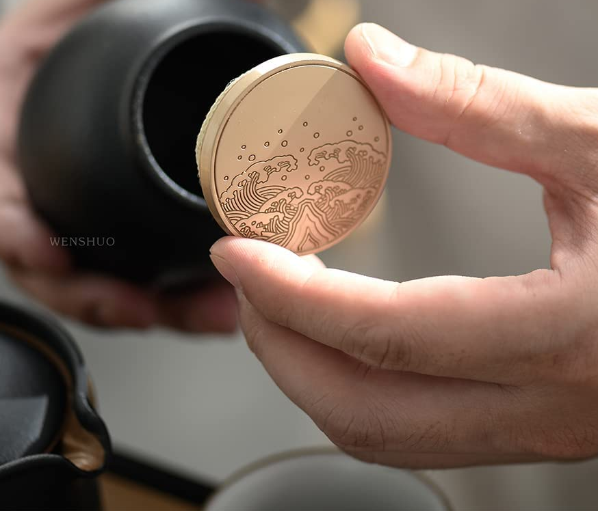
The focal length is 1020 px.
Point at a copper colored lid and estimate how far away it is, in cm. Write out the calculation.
Position in the image: (294, 153)
Endpoints: (235, 235), (353, 72)
Span in the image = sqrt((353 - 235)**2 + (235 - 72)**2) = 201 px
Real span ~ 5.1 cm
Distance = focal length * real span / span in the image = 1020 * 5.1 / 201 = 25.9 cm
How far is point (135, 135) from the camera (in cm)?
28.0
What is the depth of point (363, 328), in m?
0.243
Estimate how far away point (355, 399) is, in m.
0.259
